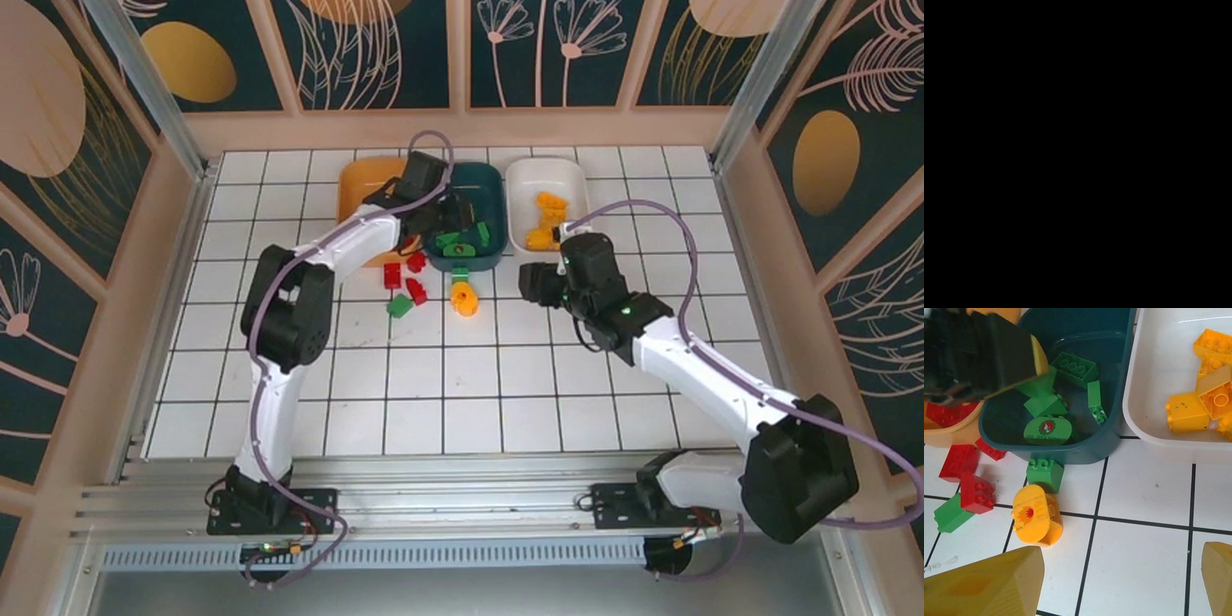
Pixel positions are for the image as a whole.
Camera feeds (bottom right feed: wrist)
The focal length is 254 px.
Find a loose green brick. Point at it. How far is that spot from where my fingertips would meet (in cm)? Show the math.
Where the fingertips would meet: pixel (1121, 558), depth ~ 9.3 cm
Loose green brick: pixel (1045, 473), depth ~ 28.0 cm
Forward = object depth - fingertip depth = 28.0 - 9.3 = 18.7 cm
Right of the fingertips ~ -7.9 cm
Down from the fingertips ~ -2.4 cm
Total distance = sqrt(forward**2 + right**2 + down**2) = sqrt(18.7**2 + (-7.9)**2 + (-2.4)**2) = 20.4 cm
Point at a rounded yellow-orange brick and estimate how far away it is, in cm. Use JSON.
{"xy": [1037, 514], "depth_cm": 25.7}
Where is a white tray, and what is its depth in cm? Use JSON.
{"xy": [1161, 353], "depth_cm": 34.3}
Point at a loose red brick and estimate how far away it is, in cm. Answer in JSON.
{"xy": [976, 491], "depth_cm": 29.3}
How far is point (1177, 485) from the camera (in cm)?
26.9
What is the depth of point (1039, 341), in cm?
38.1
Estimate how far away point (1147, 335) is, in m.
0.31
